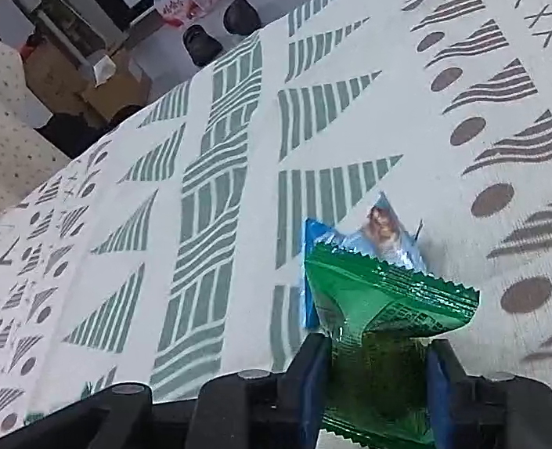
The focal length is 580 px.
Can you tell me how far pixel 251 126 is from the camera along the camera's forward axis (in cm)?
38.8

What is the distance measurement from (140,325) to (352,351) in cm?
21.8

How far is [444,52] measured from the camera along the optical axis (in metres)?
0.298

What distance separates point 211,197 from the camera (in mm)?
364

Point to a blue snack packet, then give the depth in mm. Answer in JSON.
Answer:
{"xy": [384, 227], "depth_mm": 206}

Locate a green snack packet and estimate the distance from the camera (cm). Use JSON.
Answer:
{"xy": [384, 318], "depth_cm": 12.7}

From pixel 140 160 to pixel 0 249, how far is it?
9.94 inches

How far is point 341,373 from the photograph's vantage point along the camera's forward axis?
0.420 feet

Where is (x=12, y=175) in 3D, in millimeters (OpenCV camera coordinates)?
(-451, -78, 921)

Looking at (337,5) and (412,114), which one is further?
(337,5)

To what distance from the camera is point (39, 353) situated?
1.237 feet

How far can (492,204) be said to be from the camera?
0.695 feet

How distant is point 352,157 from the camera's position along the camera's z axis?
11.42 inches

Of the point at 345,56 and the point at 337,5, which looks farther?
the point at 337,5

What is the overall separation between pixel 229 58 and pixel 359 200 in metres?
0.286

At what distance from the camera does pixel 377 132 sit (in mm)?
291

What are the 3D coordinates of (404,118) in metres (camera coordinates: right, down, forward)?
(0.063, -0.053, 0.282)

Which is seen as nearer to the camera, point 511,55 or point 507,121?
point 507,121

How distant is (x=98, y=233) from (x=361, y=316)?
356 millimetres
